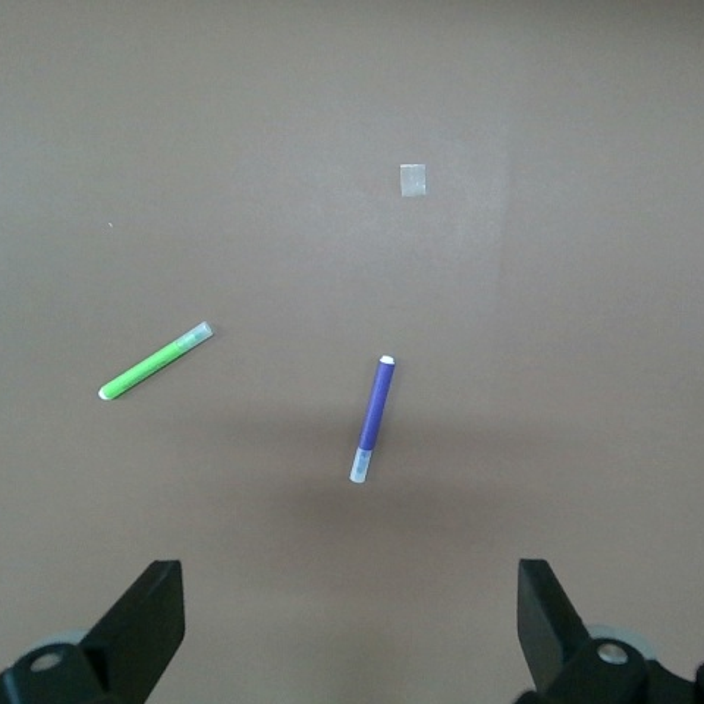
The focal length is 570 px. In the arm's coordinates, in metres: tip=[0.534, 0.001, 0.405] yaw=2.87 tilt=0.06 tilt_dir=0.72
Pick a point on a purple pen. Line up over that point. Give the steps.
Purple pen: at (385, 370)
Spot straight below the gripper: (390, 364)
Gap right in the image: about -0.006 m
Gap up in the image: about -0.006 m
Image right, in the arm's axes = (cos(yaw), sin(yaw)) = (cos(2.87), sin(2.87)) = (-0.963, 0.268)
Image up, in the arm's axes = (-sin(yaw), cos(yaw)) = (-0.268, -0.963)
Move = gap right * image right + gap up * image up = -0.006 * (-0.963, 0.268) + (-0.006) * (-0.268, -0.963) = (0.007, 0.004) m
New position = tip + move = (0.534, 0.001) + (0.007, 0.004) = (0.541, 0.005) m
Distance to move = sqrt(0.007^2 + 0.004^2) = 0.008 m
Lined up before the move (within 0.02 m)? 0.008 < 0.02, so yes
